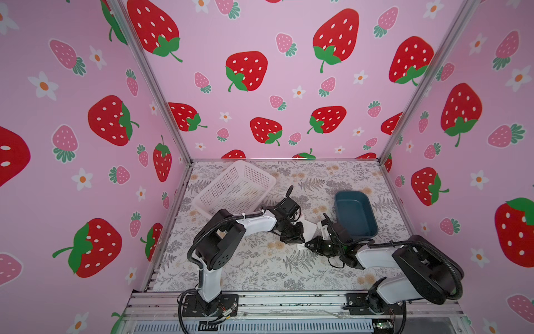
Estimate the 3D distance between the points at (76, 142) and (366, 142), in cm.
126.5
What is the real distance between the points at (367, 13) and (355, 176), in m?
0.733
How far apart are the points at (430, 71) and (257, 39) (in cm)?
74.1
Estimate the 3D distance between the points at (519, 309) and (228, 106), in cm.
124.8
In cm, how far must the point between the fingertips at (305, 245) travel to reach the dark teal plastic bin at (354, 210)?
31.5
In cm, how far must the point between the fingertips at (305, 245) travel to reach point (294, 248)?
5.2
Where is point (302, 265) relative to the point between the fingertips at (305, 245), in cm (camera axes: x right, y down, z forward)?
-2.0, 6.8, -4.9
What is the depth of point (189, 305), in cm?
74.7
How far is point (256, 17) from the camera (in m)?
0.747
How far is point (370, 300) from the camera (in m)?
0.675
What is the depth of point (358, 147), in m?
1.215
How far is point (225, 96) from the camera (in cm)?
96.2
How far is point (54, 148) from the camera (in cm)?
51.0
